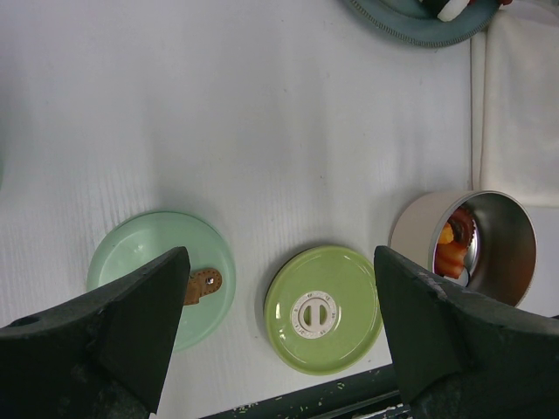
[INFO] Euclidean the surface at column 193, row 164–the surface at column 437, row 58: 258mm
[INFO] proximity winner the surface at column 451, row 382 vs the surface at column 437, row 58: the surface at column 451, row 382
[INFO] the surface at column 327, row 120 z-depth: 302mm
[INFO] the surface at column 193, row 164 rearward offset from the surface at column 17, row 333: 207mm
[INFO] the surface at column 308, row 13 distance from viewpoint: 291mm
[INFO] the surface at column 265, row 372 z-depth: 298mm
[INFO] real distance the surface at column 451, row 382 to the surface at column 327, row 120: 253mm
